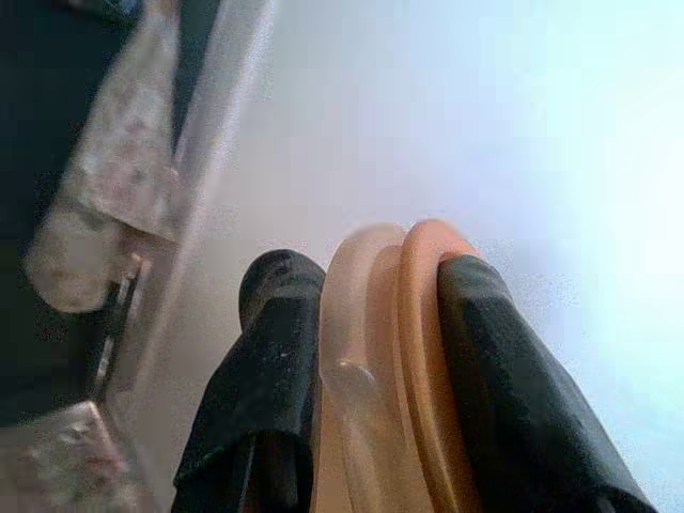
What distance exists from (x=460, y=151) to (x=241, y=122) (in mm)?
324

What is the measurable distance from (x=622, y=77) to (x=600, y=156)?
0.185ft

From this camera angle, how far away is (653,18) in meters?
0.298

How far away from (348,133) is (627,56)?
0.259 metres

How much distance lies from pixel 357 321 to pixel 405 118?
39.0 centimetres

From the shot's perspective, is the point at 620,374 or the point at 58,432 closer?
the point at 620,374

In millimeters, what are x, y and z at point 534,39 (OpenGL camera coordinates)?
(151, 175, -348)

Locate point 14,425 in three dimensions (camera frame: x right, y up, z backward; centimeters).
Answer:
(-64.2, -32.9, -82.5)

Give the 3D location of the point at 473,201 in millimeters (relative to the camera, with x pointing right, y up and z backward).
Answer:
(113, 48, -387)

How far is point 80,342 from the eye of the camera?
2.588 ft

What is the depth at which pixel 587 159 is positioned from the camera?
32.7 cm

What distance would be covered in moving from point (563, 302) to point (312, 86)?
356 mm

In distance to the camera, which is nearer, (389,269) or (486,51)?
(389,269)

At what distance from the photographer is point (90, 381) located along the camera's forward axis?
0.853 metres

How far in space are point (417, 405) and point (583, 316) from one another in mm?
319

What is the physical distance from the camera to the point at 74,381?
2.727 feet

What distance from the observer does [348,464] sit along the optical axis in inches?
2.55

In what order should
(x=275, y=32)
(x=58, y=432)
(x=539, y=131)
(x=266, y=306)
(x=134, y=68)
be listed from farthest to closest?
(x=58, y=432)
(x=275, y=32)
(x=134, y=68)
(x=539, y=131)
(x=266, y=306)

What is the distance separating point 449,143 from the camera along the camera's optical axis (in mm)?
400

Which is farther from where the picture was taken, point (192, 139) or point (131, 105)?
point (192, 139)

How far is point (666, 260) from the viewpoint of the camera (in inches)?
11.73

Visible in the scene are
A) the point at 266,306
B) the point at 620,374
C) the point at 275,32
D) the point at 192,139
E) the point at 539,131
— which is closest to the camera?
the point at 266,306

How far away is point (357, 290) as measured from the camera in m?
0.077
